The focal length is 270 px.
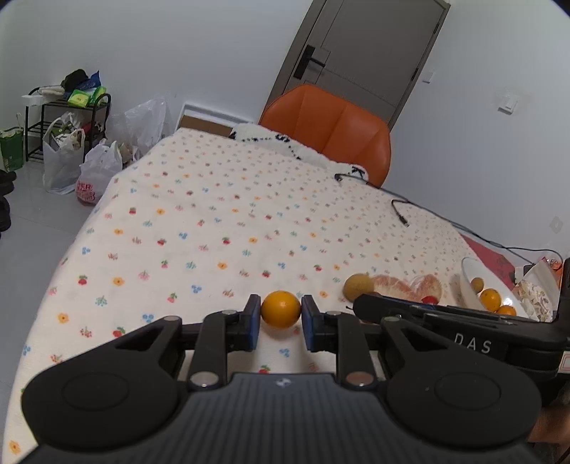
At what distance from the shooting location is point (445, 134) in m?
1.23

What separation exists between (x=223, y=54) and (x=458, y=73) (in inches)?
56.57

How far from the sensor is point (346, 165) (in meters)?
0.86

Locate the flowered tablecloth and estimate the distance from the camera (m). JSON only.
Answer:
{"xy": [221, 228], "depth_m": 0.241}

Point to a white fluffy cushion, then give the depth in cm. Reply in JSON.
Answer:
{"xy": [285, 143], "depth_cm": 81.5}

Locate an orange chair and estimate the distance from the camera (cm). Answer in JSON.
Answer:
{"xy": [331, 129], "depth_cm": 91.4}

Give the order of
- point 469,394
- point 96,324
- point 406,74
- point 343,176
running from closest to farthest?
point 469,394, point 96,324, point 343,176, point 406,74

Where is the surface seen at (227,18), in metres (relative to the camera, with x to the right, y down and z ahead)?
(-0.327, -1.292, 1.136)

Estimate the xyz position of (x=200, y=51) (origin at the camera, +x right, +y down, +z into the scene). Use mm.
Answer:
(-498, -1113, 1242)

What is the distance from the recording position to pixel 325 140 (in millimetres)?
928

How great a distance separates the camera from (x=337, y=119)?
2.963 ft

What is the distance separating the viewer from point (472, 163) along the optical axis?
1.04 meters

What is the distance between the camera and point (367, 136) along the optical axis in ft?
2.88

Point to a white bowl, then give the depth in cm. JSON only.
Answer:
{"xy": [467, 282], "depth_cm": 28.5}

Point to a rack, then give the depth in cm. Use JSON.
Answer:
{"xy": [99, 107], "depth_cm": 116.2}

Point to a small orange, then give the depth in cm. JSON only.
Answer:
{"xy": [280, 309], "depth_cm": 14.3}

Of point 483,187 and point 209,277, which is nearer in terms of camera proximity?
point 209,277

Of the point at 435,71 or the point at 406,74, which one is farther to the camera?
the point at 406,74

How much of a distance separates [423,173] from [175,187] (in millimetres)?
1486

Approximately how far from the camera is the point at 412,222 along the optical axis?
1.652 feet

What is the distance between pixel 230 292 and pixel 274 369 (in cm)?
6.5

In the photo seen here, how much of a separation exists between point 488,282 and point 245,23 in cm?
167.8

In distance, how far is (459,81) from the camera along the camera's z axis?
1112 millimetres
